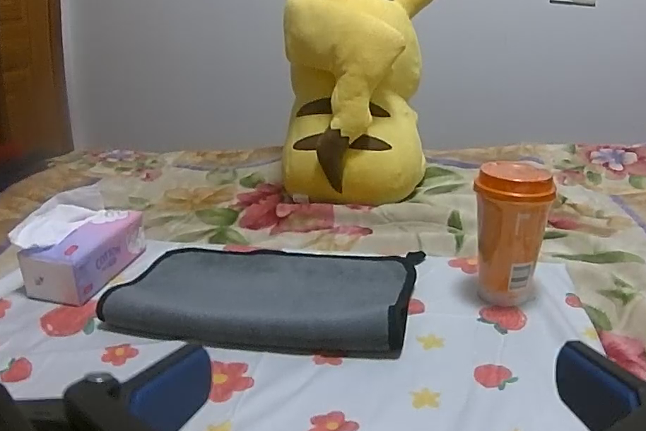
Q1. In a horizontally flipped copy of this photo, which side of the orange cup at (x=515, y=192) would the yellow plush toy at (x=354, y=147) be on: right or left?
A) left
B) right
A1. B

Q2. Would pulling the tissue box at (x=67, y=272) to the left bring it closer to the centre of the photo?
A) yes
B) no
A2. B

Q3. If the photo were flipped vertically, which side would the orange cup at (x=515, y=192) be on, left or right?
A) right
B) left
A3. A

